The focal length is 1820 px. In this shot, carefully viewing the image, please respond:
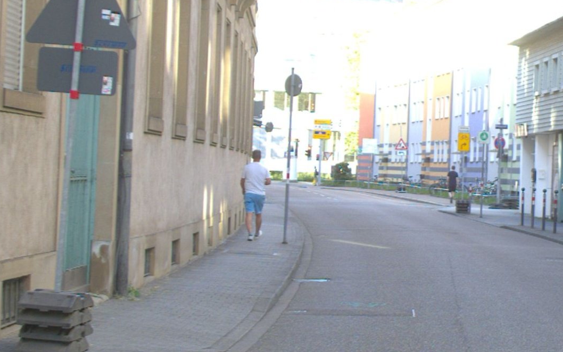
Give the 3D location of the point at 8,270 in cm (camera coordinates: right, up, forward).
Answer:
(-209, -72, 1407)

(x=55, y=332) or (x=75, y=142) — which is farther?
(x=75, y=142)

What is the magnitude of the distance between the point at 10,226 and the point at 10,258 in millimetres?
243

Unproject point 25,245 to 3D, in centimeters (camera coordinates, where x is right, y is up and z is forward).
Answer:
(-205, -56, 1473)

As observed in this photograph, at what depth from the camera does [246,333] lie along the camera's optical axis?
1660 cm

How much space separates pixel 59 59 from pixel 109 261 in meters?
5.52

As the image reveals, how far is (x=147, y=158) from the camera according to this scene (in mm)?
19454

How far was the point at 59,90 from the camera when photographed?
44.8 ft

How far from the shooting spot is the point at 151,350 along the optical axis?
46.0 feet

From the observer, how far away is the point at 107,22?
13622 mm

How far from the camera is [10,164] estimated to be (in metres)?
14.0

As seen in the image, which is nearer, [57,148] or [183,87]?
[57,148]

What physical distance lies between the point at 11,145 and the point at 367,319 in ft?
17.8

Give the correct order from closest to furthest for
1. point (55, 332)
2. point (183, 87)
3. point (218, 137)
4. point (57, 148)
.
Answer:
point (55, 332), point (57, 148), point (183, 87), point (218, 137)

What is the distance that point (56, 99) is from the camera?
50.5 ft

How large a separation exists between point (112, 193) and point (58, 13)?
3.85 m

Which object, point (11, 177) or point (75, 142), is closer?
point (11, 177)

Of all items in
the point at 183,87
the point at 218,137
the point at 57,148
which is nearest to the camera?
the point at 57,148

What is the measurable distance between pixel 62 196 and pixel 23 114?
160 cm

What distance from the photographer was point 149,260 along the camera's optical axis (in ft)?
64.4

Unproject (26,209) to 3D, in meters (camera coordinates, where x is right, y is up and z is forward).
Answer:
(-2.03, -0.26, 14.62)

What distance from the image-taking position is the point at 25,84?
594 inches

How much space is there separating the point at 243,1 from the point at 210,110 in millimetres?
6236
